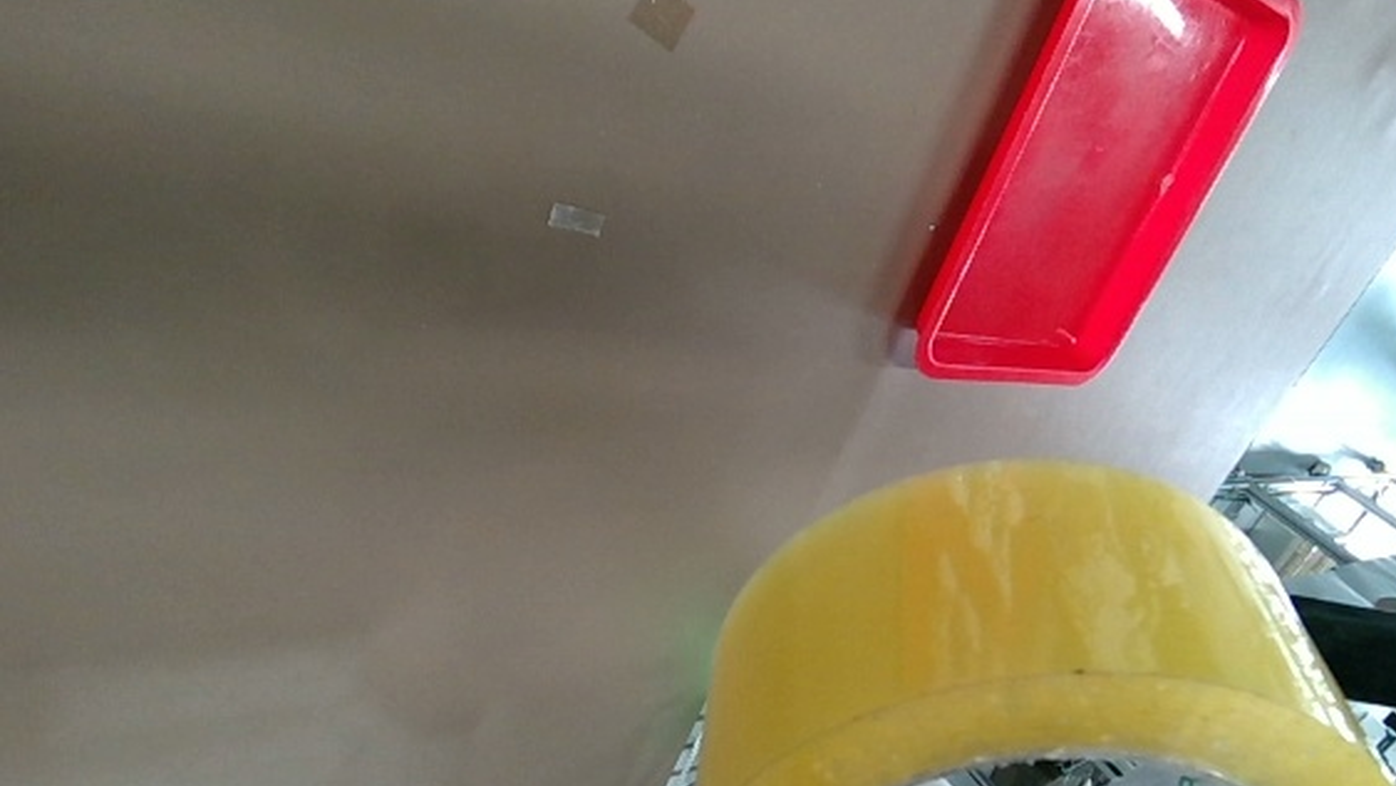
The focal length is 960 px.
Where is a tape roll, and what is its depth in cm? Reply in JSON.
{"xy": [995, 613], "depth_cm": 12.6}
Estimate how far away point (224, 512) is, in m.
0.511
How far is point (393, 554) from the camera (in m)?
0.594
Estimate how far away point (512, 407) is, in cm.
57.8
